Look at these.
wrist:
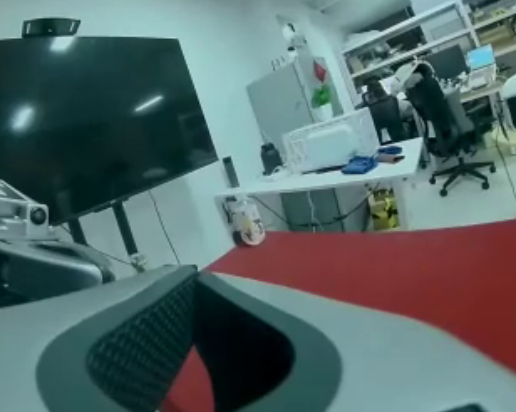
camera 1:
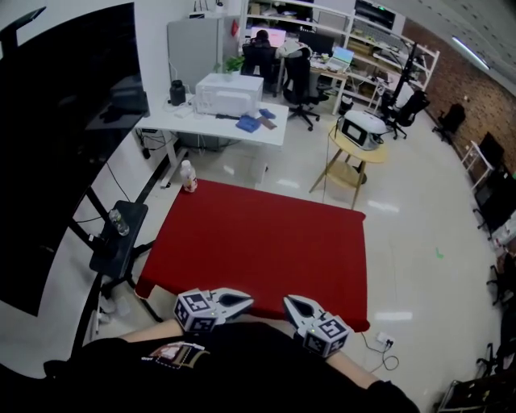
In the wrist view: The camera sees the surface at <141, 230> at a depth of one thousand three hundred fifty-five millimetres.
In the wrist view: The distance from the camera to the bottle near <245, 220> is eight hundred forty-eight millimetres.
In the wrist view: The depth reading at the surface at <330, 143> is one thousand three hundred ten millimetres.
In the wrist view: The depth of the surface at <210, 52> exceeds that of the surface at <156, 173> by seven hundred eighteen millimetres.
